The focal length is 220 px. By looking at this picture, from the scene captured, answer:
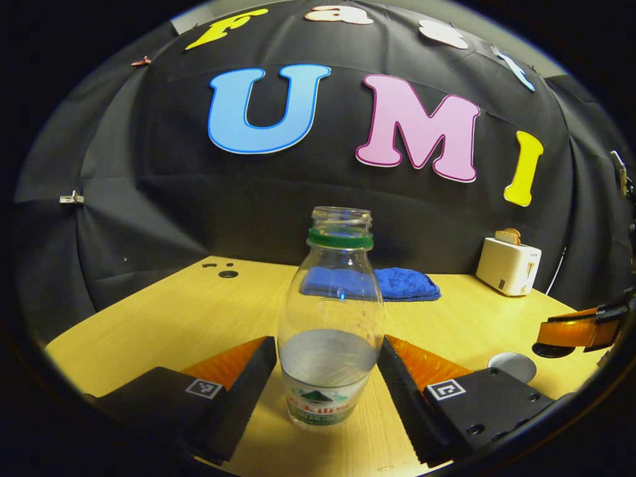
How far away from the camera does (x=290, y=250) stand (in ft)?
1.97

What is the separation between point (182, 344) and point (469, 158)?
2.590 ft

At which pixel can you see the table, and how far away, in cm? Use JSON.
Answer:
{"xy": [182, 318], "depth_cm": 30.1}

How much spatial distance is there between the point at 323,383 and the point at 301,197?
1.588ft

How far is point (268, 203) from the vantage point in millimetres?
540

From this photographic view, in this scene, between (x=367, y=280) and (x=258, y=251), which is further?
(x=258, y=251)

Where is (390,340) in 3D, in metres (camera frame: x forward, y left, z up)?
(0.129, -0.049, -0.080)

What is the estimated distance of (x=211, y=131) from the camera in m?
0.45

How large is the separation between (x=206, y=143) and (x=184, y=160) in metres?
0.09

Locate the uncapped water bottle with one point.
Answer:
[330,325]

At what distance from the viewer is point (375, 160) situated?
476 mm

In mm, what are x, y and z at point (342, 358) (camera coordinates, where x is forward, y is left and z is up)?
(98, -12, -73)

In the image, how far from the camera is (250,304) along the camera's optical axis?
39.3 centimetres

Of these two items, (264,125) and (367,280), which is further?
(264,125)

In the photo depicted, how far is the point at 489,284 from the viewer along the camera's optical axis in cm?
51.7

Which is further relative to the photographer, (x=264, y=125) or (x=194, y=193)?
(x=194, y=193)

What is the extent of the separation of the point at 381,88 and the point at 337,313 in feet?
1.90

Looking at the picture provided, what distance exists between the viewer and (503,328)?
0.28 metres

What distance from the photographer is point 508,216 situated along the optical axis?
0.52 meters
